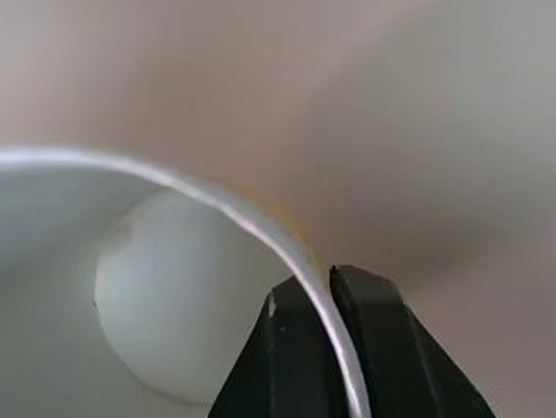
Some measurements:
distance camera the point at (370, 316)
[cm] A rough figure will do. Approx. 7 cm
Give the depth of the point at (410, 387) relative to the camera. [cm] A rough figure will do. Approx. 7 cm
Which is at a greater distance from the camera, the point at (123, 226) or the point at (235, 382)? The point at (123, 226)
If I'm looking through this camera, how far away is the point at (248, 377)? [cm] A rough figure will do. Approx. 7 cm
Checking: how far is the point at (158, 298) from my camera right now? [cm] A rough figure will do. Approx. 14 cm
